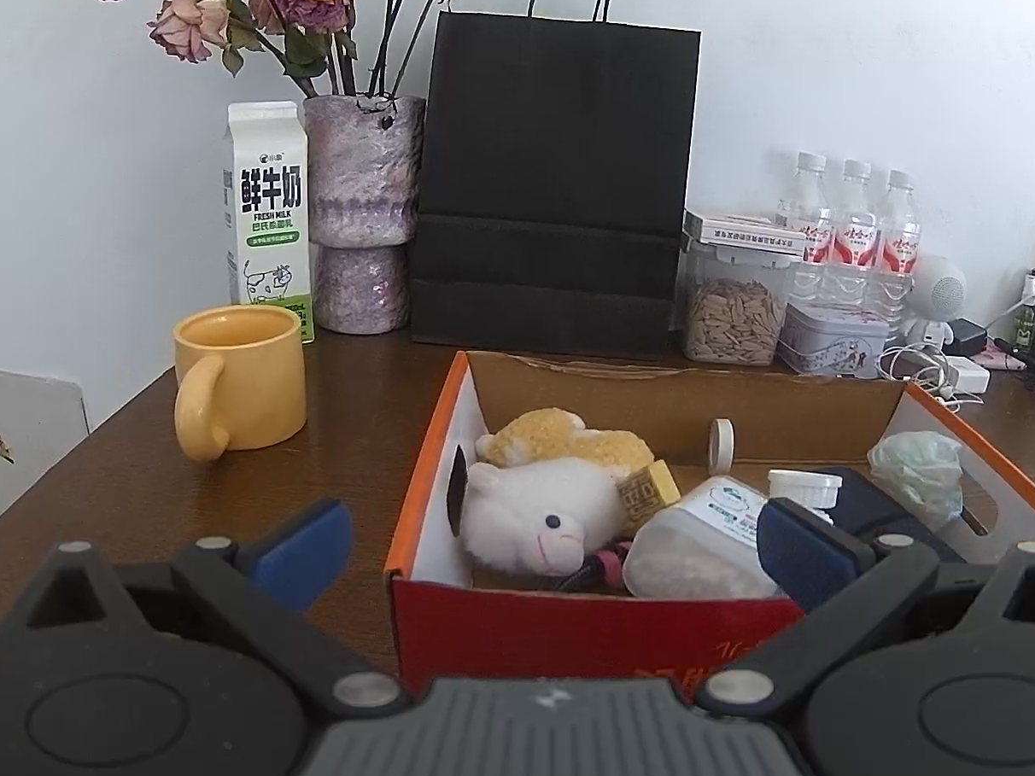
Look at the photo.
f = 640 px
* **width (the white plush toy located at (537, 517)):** 7.7 cm.
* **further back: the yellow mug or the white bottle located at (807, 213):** The white bottle.
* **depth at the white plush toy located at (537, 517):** 27.5 cm.
